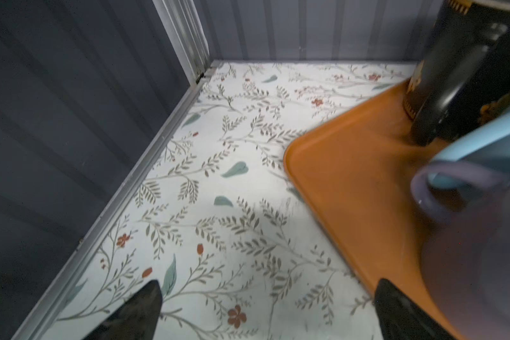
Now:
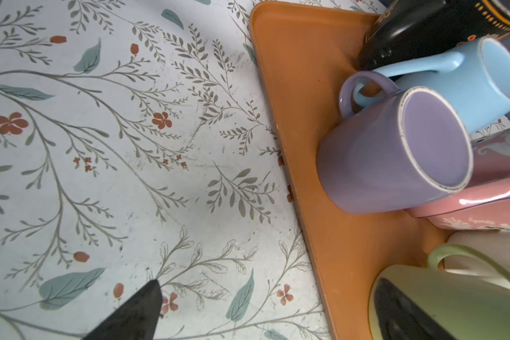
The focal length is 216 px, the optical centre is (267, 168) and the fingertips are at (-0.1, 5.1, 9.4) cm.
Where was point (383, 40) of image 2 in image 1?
[435, 112]
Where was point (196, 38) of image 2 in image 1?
[245, 208]
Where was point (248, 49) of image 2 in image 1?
[292, 192]
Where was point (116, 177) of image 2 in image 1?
out of view
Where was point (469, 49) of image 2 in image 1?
out of view
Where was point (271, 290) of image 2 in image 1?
out of view
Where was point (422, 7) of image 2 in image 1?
[459, 64]
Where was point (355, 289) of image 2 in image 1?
out of view
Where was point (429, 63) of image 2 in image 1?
out of view
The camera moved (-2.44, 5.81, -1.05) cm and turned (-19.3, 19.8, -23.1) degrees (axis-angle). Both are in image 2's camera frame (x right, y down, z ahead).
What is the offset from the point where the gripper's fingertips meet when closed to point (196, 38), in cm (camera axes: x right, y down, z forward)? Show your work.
In image 1: (245, 208)
Lens distortion: small, but non-square pixels can throw off triangulation
Depth by eye ≈ 20.5 cm
Right of the camera ≈ -6.9 cm
Down from the camera ≈ -11.7 cm
From the fingertips = (right, down, depth) − fingertips = (-6.9, -11.7, 20.5) − (-0.1, 5.1, 9.4) = (-6.8, -16.8, 11.1) cm
Between the fingers? no
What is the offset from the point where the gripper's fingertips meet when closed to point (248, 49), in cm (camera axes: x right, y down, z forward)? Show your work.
In image 1: (292, 192)
Lens distortion: small, but non-square pixels can throw off triangulation
Depth by eye ≈ 22.4 cm
Right of the camera ≈ -2.1 cm
Down from the camera ≈ -11.6 cm
From the fingertips = (right, down, depth) − fingertips = (-2.1, -11.6, 22.4) − (-0.1, 5.1, 9.4) = (-2.0, -16.7, 13.0) cm
Between the fingers? no
